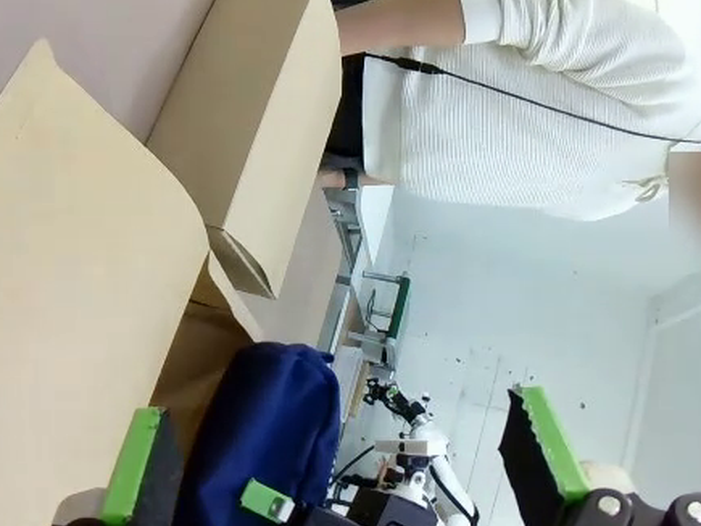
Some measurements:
Checking: how far is the spot at x=572, y=267 from my camera right now? -> about 3.71 meters
How far back from the lens is the spot at x=484, y=459? -> about 3.46 meters
Which has the lower depth value, the pouch or the spot at x=605, y=265? It may not be in the frame, in which case answer "not visible". -> the pouch
